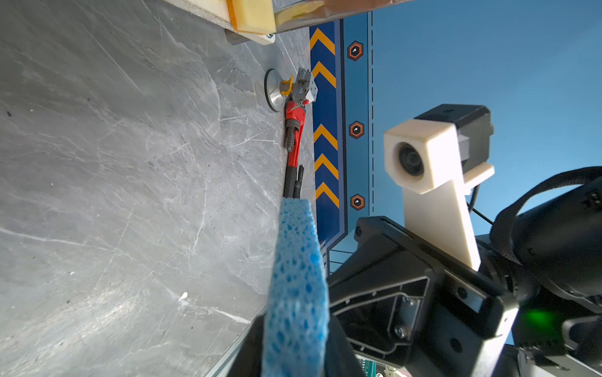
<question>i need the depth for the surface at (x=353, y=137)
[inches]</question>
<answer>28.4</answer>
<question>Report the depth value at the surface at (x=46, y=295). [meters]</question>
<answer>0.189</answer>
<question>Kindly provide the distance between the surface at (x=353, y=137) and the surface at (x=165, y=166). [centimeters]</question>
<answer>54.8</answer>
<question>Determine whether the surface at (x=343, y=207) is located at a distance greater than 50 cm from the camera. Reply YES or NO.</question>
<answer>YES.</answer>
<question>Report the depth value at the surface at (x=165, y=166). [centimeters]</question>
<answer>28.0</answer>
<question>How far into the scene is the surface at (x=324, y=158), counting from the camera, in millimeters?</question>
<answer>765</answer>
